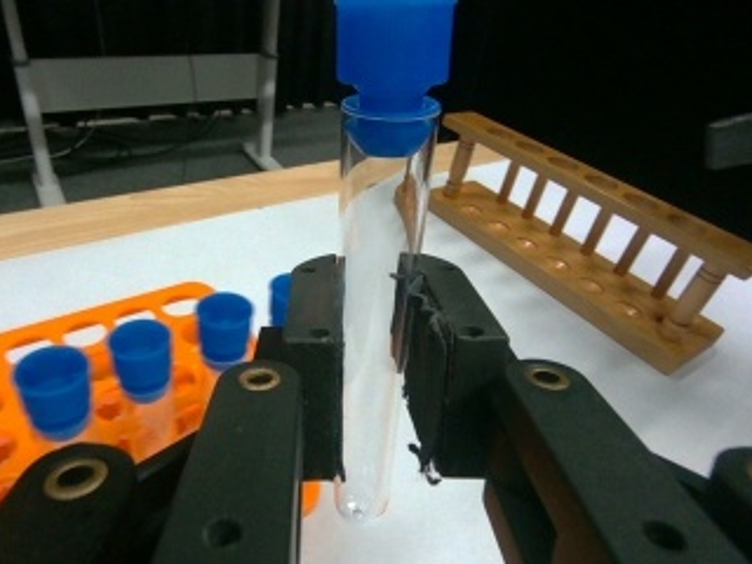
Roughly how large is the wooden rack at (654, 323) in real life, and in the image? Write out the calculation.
Real size ≈ 21.4 cm
Edge pixels: (450, 179), (704, 306)
Apparent size = sqrt((704 - 450)^2 + (306 - 179)^2) = 284 px
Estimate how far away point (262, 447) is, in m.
0.059
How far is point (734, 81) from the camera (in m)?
0.900
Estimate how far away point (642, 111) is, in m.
1.032
